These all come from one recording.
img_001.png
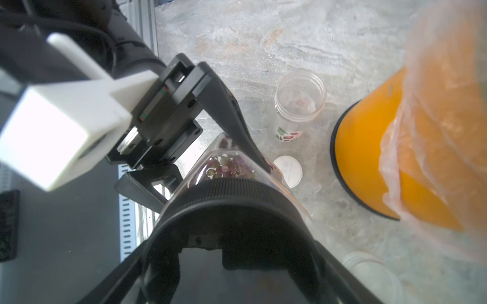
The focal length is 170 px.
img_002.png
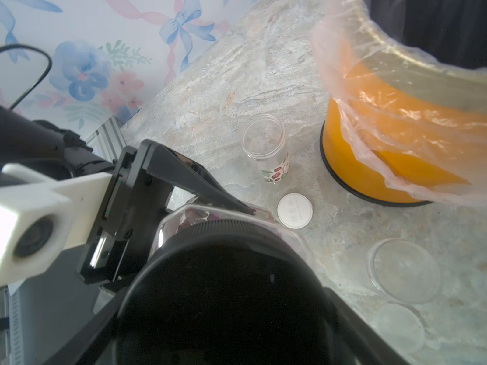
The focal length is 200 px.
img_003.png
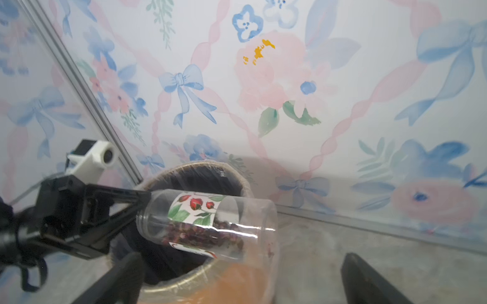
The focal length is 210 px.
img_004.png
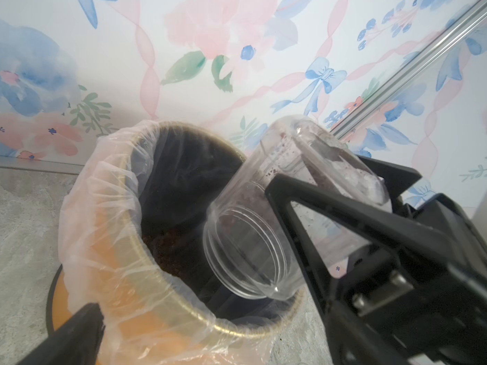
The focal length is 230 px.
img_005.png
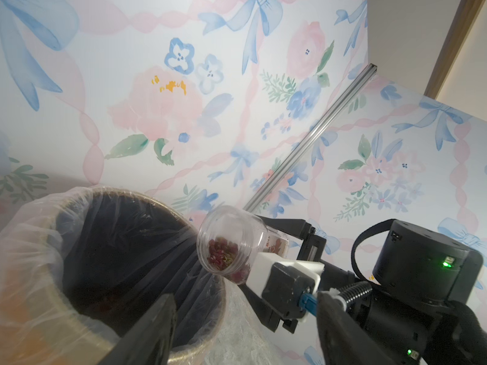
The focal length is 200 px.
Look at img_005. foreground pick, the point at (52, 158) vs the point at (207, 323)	The point at (207, 323)
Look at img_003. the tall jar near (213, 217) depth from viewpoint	0.238 meters
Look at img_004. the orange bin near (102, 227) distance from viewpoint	0.140 meters
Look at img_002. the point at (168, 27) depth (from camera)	0.555 meters
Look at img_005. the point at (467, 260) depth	0.180 meters
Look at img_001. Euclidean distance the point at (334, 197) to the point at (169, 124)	0.336 meters
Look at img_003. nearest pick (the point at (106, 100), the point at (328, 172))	The point at (328, 172)
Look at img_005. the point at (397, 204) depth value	0.668 meters
